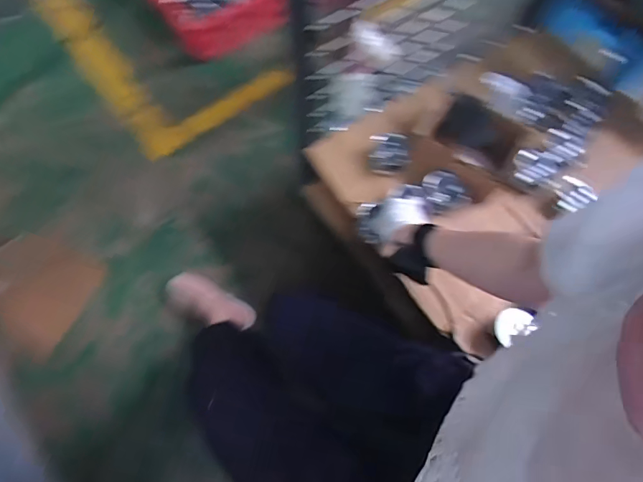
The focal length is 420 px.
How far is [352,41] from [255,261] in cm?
78.1

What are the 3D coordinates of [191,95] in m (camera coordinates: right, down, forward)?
(-0.431, -0.484, 1.398)

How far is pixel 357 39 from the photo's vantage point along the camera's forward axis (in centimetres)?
75.0

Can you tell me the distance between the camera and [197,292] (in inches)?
43.19

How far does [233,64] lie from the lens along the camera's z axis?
1378 mm

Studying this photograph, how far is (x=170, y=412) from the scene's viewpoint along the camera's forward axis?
1048 millimetres

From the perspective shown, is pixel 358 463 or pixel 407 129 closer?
pixel 358 463

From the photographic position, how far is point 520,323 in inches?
28.38

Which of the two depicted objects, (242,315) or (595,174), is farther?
(242,315)

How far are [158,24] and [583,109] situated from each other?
1.20m

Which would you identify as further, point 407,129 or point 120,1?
point 120,1

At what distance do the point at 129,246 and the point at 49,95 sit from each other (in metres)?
0.67

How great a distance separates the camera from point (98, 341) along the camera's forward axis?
100.5cm

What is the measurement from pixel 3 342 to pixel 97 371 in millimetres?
203

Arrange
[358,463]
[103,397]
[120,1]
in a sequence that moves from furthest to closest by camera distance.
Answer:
1. [120,1]
2. [103,397]
3. [358,463]

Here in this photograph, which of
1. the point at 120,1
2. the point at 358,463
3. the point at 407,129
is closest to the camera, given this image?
the point at 358,463

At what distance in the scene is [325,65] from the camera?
29.93 inches

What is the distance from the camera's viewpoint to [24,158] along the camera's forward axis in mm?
1294

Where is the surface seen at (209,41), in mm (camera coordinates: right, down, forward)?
(-356, -637, 1345)

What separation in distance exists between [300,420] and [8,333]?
0.74 m

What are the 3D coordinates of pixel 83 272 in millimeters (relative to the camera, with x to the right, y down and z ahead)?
(-539, 71, 956)

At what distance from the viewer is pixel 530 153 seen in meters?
0.84

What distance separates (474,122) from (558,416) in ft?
2.21
